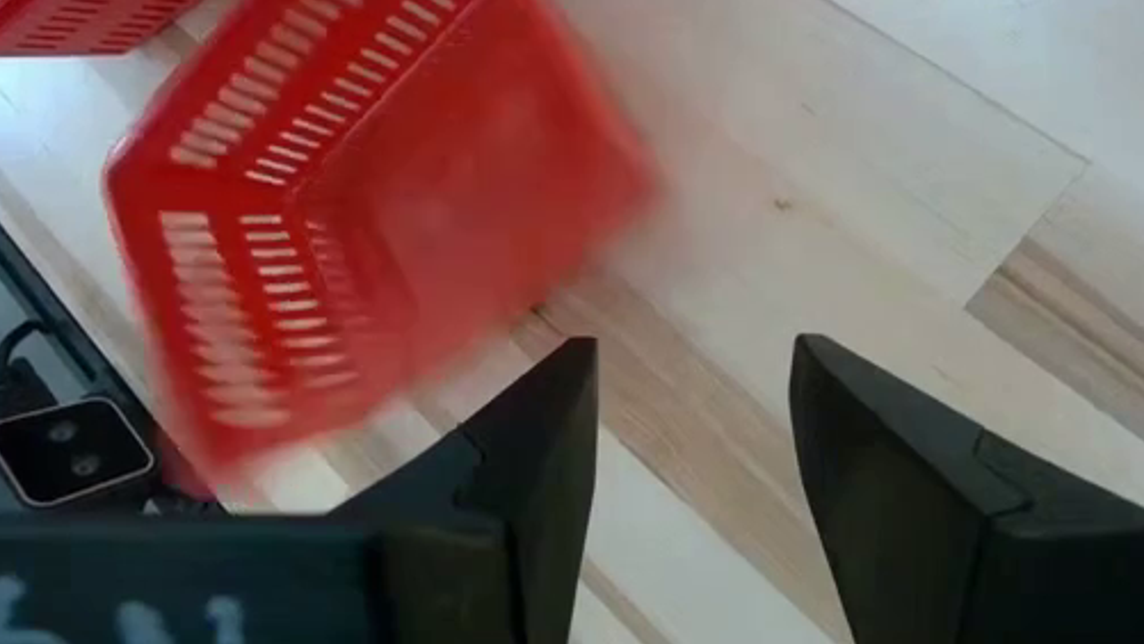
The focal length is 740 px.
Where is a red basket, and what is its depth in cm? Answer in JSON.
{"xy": [377, 167], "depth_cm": 25.1}
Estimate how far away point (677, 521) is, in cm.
21.1
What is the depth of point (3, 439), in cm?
26.3
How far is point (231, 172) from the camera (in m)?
0.24
